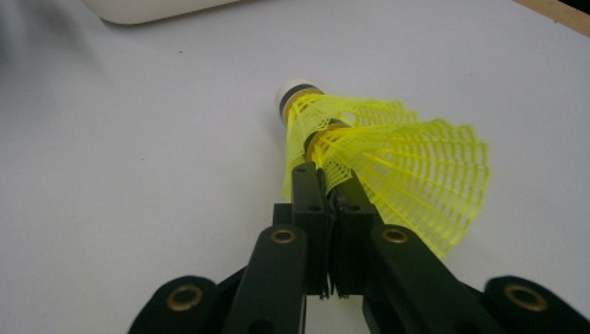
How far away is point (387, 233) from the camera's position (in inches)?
2.83

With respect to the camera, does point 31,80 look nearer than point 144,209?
No

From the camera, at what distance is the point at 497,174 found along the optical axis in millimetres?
168

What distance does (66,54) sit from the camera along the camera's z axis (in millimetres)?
205

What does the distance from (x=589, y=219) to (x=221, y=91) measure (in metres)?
0.216

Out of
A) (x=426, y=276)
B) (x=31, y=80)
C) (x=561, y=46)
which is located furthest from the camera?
(x=561, y=46)

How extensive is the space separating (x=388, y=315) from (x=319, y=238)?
23mm

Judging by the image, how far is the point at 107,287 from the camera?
0.406ft

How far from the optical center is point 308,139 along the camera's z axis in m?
0.120

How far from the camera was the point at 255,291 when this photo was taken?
0.054m

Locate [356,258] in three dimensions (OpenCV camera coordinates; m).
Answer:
(0.016, 0.023, 0.077)

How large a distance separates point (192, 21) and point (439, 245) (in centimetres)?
23.1

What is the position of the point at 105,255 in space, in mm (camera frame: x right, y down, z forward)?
(-82, 39, 131)

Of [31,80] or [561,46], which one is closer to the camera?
[31,80]

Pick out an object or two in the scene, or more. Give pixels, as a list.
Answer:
- shuttlecock (362, 149)

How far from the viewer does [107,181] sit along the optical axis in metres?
0.152

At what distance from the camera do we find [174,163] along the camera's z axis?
16.0cm

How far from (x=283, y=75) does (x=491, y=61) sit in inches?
6.31
